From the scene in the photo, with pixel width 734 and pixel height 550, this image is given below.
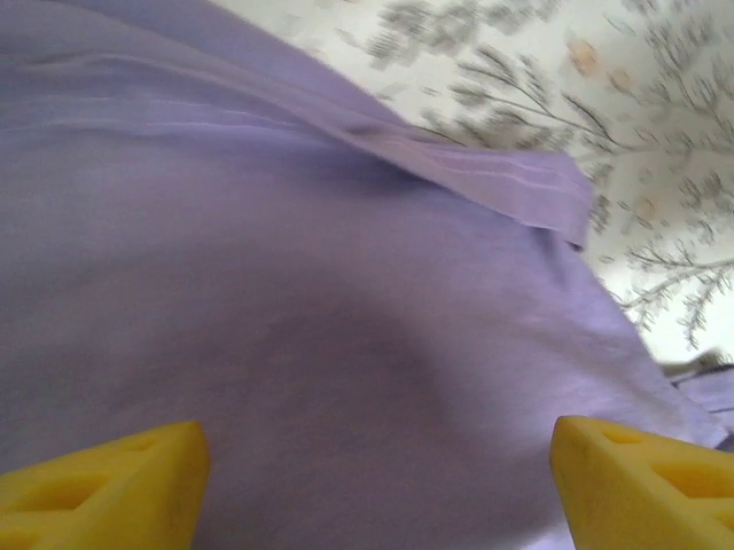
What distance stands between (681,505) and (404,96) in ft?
0.490

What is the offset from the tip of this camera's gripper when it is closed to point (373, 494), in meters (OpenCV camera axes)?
(-0.001, 0.026, 0.029)

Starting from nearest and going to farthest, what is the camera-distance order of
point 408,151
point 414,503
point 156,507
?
point 156,507
point 414,503
point 408,151

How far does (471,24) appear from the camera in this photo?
173 mm

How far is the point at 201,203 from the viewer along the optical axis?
0.465ft

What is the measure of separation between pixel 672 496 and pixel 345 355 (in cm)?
9.2

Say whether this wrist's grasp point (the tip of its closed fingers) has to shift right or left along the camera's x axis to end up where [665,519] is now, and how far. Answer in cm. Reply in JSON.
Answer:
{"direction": "right", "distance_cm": 3.8}

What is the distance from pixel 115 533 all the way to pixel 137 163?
11.3 cm

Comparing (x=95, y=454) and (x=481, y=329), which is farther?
(x=481, y=329)

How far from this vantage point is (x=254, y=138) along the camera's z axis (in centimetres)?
14.7

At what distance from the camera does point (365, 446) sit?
0.128m

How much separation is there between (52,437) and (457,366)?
11.9 cm

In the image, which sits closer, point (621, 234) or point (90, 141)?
point (90, 141)

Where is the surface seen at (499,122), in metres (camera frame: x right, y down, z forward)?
(0.050, -0.060, 0.175)

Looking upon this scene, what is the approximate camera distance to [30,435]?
125 mm

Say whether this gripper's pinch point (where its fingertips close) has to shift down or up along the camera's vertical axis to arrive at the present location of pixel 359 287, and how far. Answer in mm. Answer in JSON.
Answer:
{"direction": "up", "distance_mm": 31}

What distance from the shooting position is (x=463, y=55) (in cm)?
17.2

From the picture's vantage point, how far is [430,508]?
121mm

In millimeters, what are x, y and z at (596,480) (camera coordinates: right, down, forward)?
(39, 35, 76)

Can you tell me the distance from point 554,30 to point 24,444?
233mm

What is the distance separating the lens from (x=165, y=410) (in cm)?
13.0

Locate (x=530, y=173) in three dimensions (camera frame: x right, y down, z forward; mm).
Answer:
(55, -35, 154)

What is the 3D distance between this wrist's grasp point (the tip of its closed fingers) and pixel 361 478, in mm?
39

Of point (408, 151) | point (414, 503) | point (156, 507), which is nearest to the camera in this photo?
point (156, 507)

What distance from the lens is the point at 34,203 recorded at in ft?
0.442
